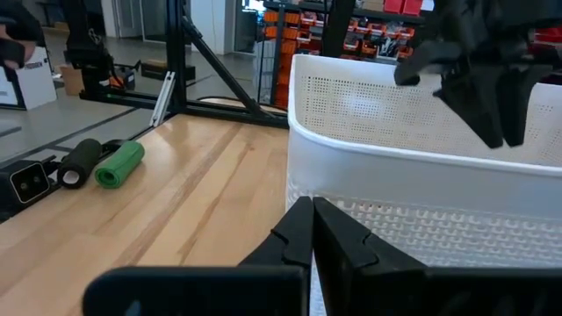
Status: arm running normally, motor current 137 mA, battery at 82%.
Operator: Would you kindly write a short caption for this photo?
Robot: A gripper's view of a wooden work table with a large perforated container and some small items in a workshop.
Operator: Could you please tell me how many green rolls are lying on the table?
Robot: There is one green roll on the table.
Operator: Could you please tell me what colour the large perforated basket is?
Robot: The large perforated basket is white.
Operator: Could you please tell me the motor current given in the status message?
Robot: 137 mA
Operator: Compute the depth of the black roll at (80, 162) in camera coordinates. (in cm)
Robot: 40.4 cm
